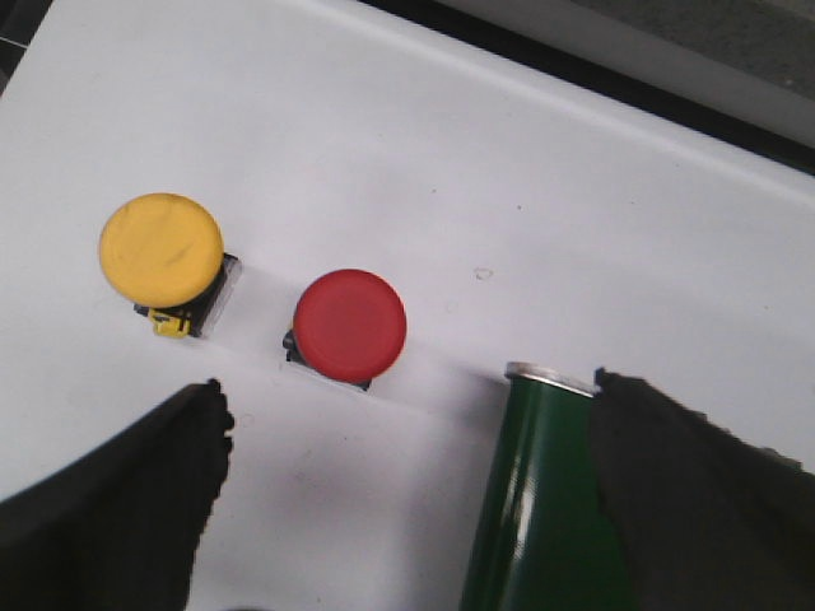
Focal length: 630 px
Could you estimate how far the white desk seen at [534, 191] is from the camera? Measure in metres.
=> 0.320 metres
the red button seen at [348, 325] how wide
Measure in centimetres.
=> 3.9 centimetres
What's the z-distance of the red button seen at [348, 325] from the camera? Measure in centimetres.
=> 21.1 centimetres
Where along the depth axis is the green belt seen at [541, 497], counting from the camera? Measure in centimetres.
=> 21.7 centimetres
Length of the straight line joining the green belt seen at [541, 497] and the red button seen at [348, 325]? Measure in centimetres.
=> 8.9 centimetres
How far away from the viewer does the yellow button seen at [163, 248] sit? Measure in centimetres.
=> 20.6 centimetres
